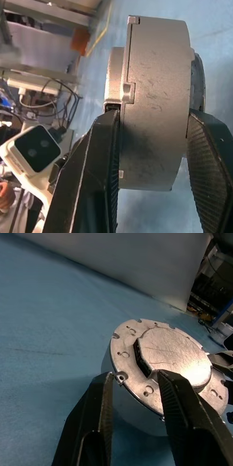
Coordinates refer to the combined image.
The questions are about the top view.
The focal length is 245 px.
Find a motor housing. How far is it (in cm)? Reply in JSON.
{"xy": [153, 101], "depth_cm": 8.9}
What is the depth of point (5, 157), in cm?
23.6
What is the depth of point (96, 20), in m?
0.90
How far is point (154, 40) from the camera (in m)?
0.10
